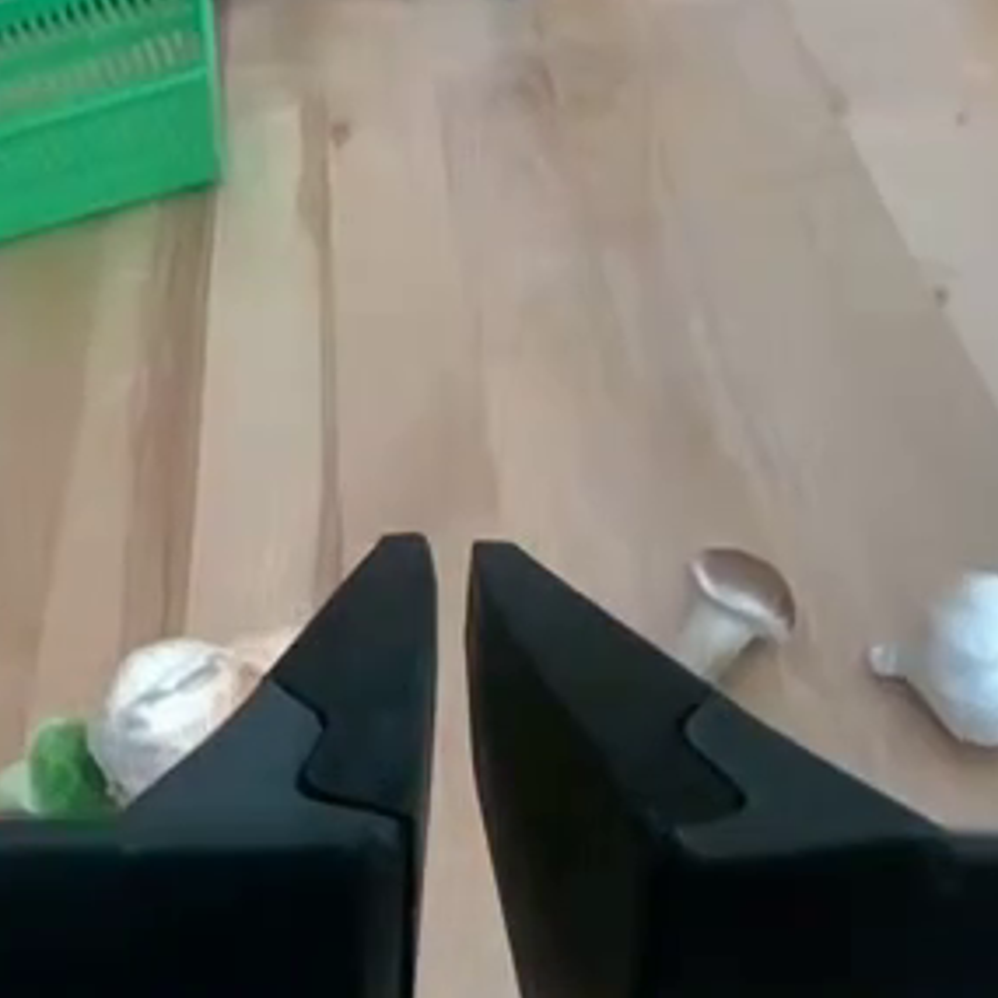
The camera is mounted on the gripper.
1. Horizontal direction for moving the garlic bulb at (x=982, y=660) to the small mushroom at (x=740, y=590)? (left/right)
Left.
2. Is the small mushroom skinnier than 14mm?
No.
